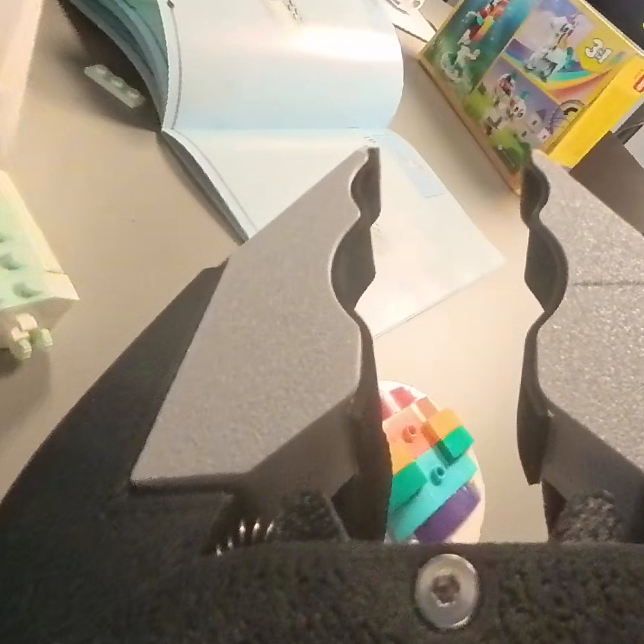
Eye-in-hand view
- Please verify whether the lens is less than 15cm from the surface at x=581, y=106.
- no
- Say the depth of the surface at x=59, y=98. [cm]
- Close to 23.3cm.
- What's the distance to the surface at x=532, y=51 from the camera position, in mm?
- 397mm or so.
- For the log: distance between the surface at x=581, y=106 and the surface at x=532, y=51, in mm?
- approx 72mm
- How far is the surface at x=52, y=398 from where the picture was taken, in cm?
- The camera is 16.8cm from the surface at x=52, y=398.
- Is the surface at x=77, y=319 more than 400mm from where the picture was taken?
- no
